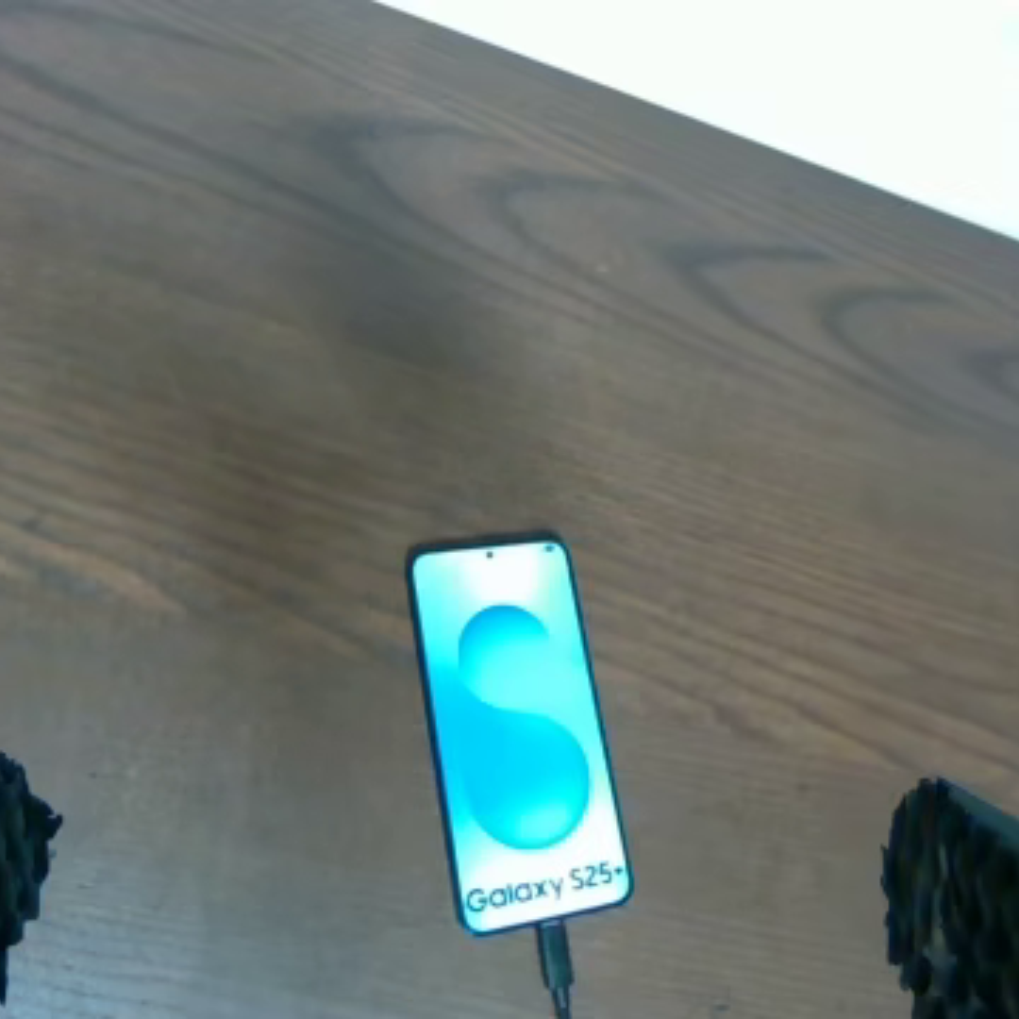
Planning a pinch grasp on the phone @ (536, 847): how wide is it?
Looks like 2.9 inches.
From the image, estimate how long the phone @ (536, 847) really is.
6.2 inches or so.
